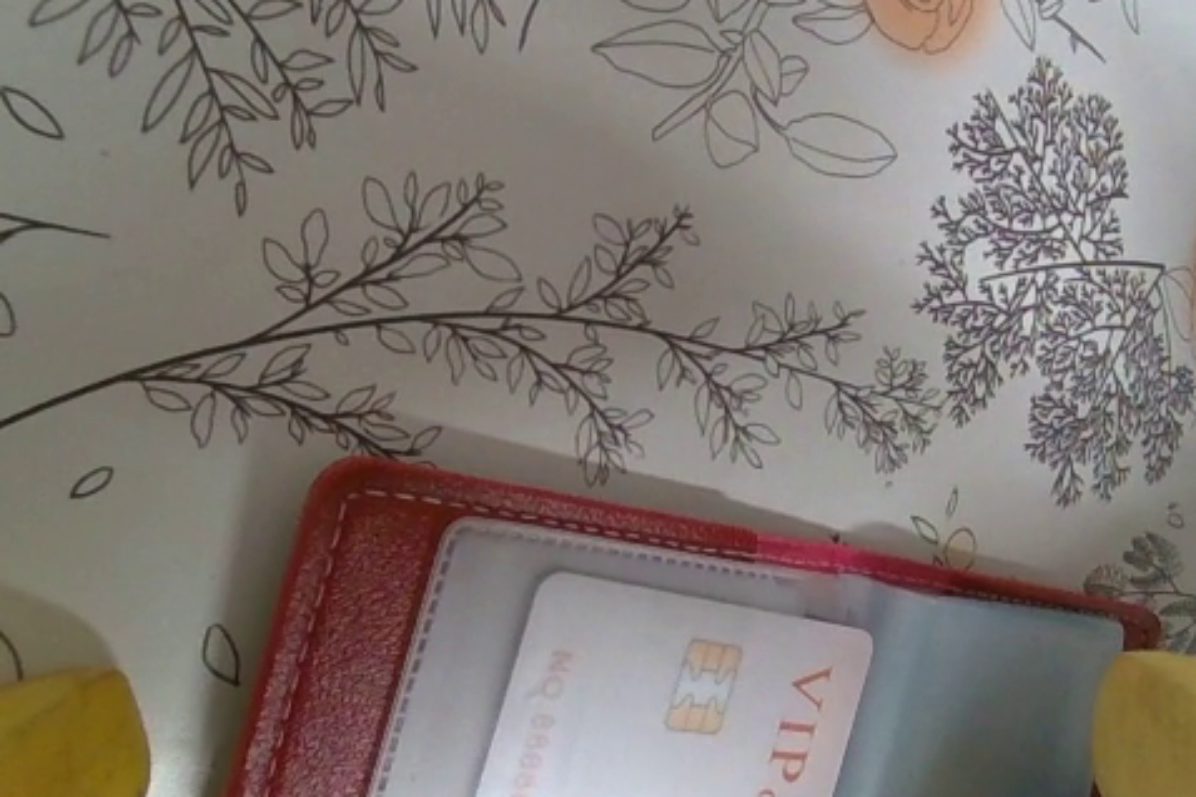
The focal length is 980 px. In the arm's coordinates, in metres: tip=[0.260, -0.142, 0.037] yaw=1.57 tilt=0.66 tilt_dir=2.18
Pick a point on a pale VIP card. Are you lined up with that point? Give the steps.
Pale VIP card: at (673, 730)
Spot straight below the gripper: (521, 633)
Error right in the picture ≈ 0.019 m
Error up in the picture ≈ -0.016 m
Picture right, in the arm's axes = (cos(yaw), sin(yaw)) = (cos(1.57), sin(1.57)) = (0.001, 1.000)
Picture up, in the arm's axes = (-sin(yaw), cos(yaw)) = (-1.000, 0.001)
Move = error right × picture right + error up × picture up = 0.019 × (0.001, 1.000) + (-0.016) × (-1.000, 0.001) = (0.016, 0.019) m
Goal = tip + move = (0.260, -0.142) + (0.016, 0.019) = (0.276, -0.123) m
Length of the move = √(0.016² + 0.019²) = 0.025 m
Lined up (within 0.02 m)? 0.025 ≥ 0.02, so no
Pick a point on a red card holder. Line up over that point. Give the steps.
Red card holder: at (377, 517)
Spot straight below the gripper: (521, 633)
Error right in the picture ≈ -0.016 m
Error up in the picture ≈ 0.016 m
Picture right, in the arm's axes = (cos(yaw), sin(yaw)) = (cos(1.57), sin(1.57)) = (0.001, 1.000)
Picture up, in the arm's axes = (-sin(yaw), cos(yaw)) = (-1.000, 0.001)
Move = error right × picture right + error up × picture up = -0.016 × (0.001, 1.000) + 0.016 × (-1.000, 0.001) = (-0.016, -0.016) m
Goal = tip + move = (0.260, -0.142) + (-0.016, -0.016) = (0.244, -0.158) m
Length of the move = √((-0.016)² + (-0.016)²) = 0.023 m
Lined up before moving (within 0.02 m)? 0.023 ≥ 0.02, so no
